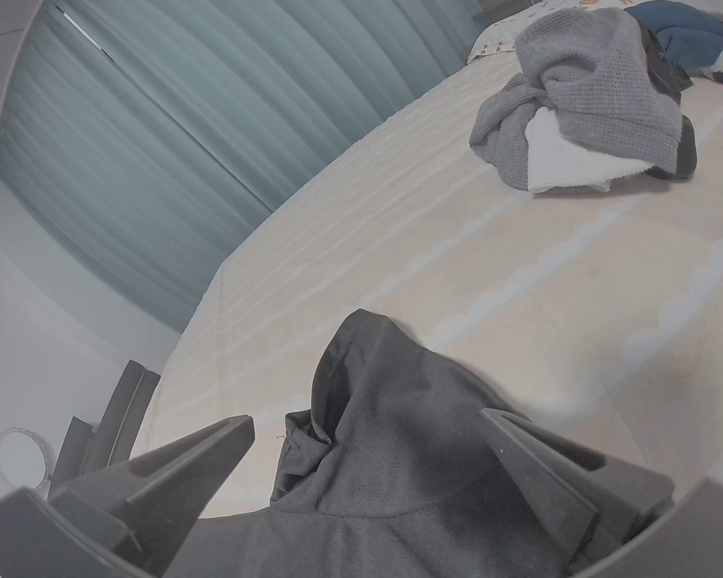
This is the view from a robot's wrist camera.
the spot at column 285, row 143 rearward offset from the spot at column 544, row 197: 96.6 cm
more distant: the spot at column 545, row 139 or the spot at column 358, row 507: The spot at column 545, row 139
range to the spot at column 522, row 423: 7.1 cm
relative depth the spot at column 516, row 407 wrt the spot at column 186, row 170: -105.0 cm
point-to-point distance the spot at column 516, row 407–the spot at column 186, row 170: 168.4 cm
